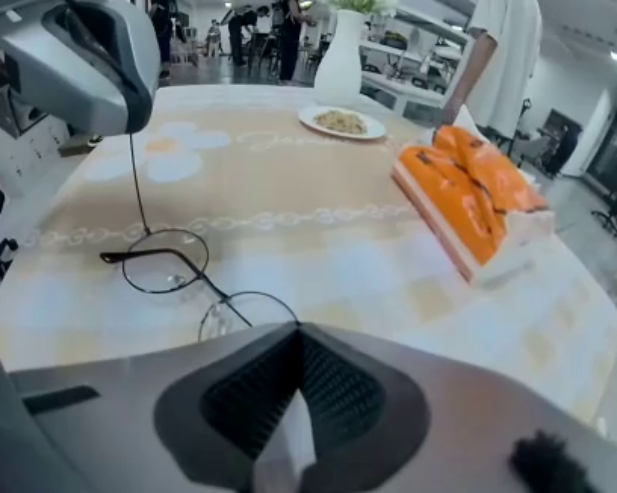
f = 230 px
The range from the camera to the orange pack near <469, 192> is 16.2 cm.
In this photo, of the surface at <319, 242> and the surface at <313, 312>, the one closer to the camera is the surface at <313, 312>.
When the surface at <247, 34> and the surface at <454, 67> are compared by camera distance, the farther is the surface at <247, 34>.
The estimated distance from the orange pack near <469, 192> to the surface at <108, 303> is 27.3 cm.
Of the surface at <418, 274> and the surface at <108, 303>, the one nearer the lens is the surface at <108, 303>.
A straight line from the surface at <247, 34> to the surface at <313, 312> would be 438.8 cm long.
The estimated depth of the surface at <415, 341> from the camera is 13.1 cm.
